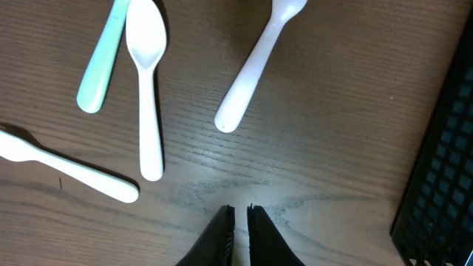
If the white handle seen at (150,140) were pushed farther away from the gripper in the camera view, which side of the gripper would it end up on, left or right? left
Zoomed in at the top of this image and scrolling down, which of the teal handle seen at (94,84) or the white handle seen at (150,140) comes into view first? the teal handle
If you covered the right half of this photo with your hand, would most of the white handle seen at (150,140) still be visible? yes
